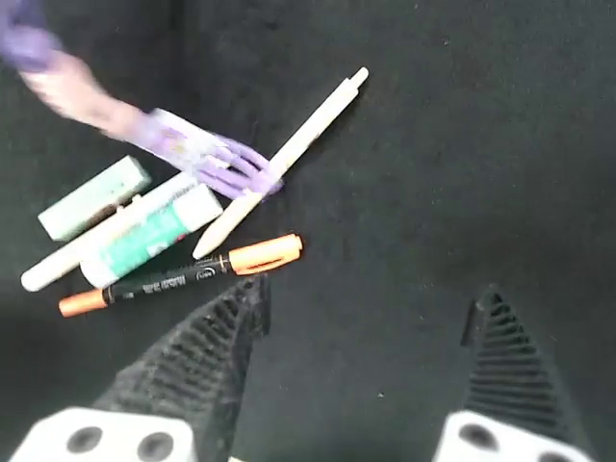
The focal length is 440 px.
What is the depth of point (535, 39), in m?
0.254
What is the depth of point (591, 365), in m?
0.263
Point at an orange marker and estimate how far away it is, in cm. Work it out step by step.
Position in the image: (266, 255)
Opposite edges: (61, 311), (302, 245)
Apparent span = √((302 − 61)² + (311 − 245)²) = 250 px
Real span ≈ 14.3 cm
Depth = focal length × real span / apparent span = 440 × 14.3 / 250 = 25.2 cm
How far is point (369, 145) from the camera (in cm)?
25.6
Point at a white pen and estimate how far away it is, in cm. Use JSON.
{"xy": [347, 90], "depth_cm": 24.7}
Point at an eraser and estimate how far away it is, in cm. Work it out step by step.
Position in the image: (97, 197)
Opposite edges: (47, 232), (142, 168)
Apparent span = √((142 − 47)² + (232 − 168)²) = 115 px
Real span ≈ 6.4 cm
Depth = focal length × real span / apparent span = 440 × 6.4 / 115 = 24.5 cm
